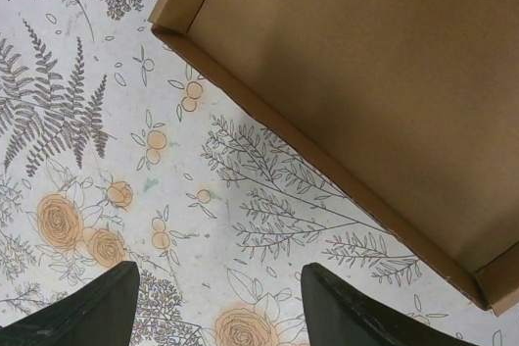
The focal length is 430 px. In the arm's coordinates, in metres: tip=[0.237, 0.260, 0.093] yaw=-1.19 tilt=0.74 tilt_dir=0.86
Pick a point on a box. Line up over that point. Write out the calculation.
Box: pixel (444, 86)
Going straight down, the gripper lands at: (284, 216)
Gap right in the image ≈ 0.071 m
Gap up in the image ≈ 0.064 m
Image right, in the arm's axes = (cos(yaw), sin(yaw)) = (cos(-1.19), sin(-1.19)) = (0.372, -0.928)
Image up, in the arm's axes = (-sin(yaw), cos(yaw)) = (0.928, 0.372)
Move = gap right · image right + gap up · image up = 0.071 · (0.372, -0.928) + 0.064 · (0.928, 0.372) = (0.086, -0.042) m
Goal = tip + move = (0.237, 0.260) + (0.086, -0.042) = (0.323, 0.218) m
Length of the move = √(0.086² + (-0.042)²) = 0.096 m
Lined up before moving (within 0.02 m)? 0.096 ≥ 0.02, so no
